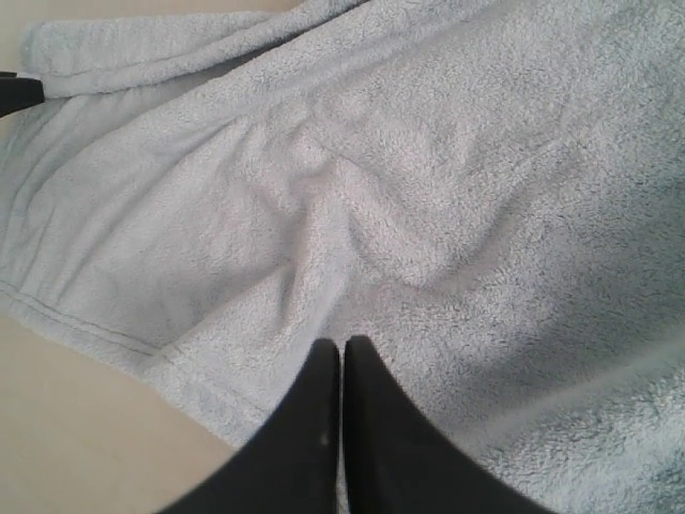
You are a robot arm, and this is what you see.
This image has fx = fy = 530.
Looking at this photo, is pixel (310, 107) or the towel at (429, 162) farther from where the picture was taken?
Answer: pixel (310, 107)
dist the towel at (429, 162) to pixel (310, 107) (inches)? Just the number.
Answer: 3.6
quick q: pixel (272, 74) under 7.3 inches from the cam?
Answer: No.
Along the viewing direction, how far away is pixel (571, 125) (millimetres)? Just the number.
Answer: 241
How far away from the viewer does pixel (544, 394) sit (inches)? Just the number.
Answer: 8.4
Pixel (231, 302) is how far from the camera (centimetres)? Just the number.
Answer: 29.7
